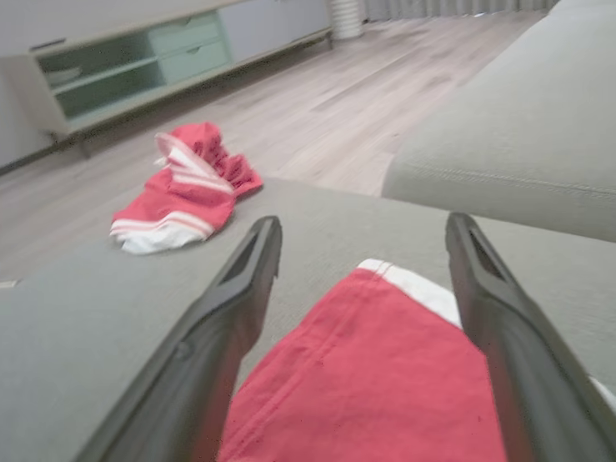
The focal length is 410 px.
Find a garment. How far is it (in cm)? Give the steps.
Location: (181, 208)
Endpoints: (121, 247), (223, 146)
Size in pixels = sqrt((223 - 121)^2 + (247 - 146)^2) = 144 px
Real size: about 17.0 cm
Depth = focal length * real size / size in pixels = 410 * 17.0 / 144 = 48.4 cm
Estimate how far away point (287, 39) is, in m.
2.836
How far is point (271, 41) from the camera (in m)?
2.721
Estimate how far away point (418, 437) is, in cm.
18.5
